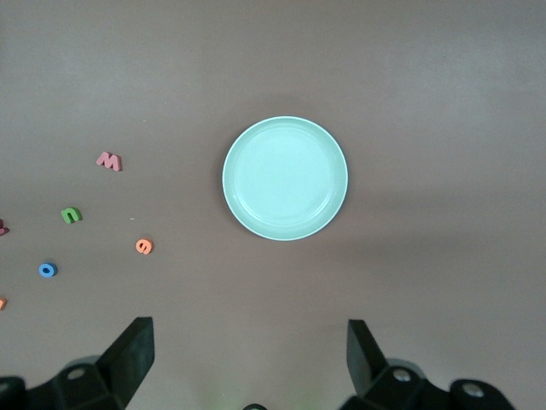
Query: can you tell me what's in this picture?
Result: a mint-colored plate sits on a plain grayish surface with a few small colorful letter-shaped pieces to the left and black gripper parts at the bottom edge.
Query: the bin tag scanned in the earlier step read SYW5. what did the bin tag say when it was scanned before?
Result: the bin tag read SYW5.
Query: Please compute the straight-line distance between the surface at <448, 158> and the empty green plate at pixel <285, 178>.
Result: Roughly 27.5 centimeters.
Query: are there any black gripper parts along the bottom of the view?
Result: yes, there are black gripper parts at the bottom left and bottom right.
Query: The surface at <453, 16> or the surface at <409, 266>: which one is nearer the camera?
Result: The surface at <453, 16>.
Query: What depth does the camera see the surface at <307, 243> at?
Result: Roughly 57.4 centimeters.
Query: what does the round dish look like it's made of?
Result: it looks like smooth plastic.
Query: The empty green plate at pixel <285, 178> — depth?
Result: Roughly 54.3 centimeters.
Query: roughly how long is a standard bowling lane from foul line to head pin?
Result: about 60 feet
